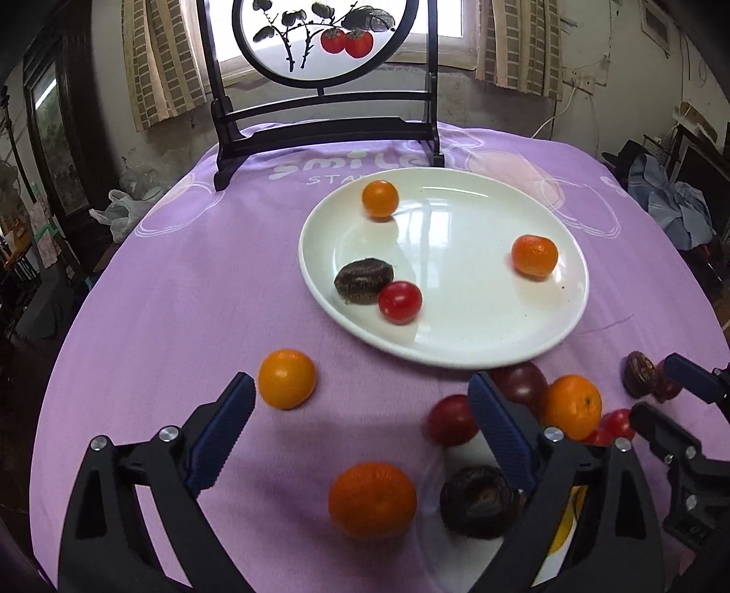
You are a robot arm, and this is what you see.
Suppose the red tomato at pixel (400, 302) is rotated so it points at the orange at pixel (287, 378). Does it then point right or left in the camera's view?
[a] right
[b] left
[b]
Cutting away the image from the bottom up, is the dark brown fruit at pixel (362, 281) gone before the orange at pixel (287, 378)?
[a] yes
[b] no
[b]
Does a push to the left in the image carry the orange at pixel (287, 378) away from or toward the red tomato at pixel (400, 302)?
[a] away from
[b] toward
[a]
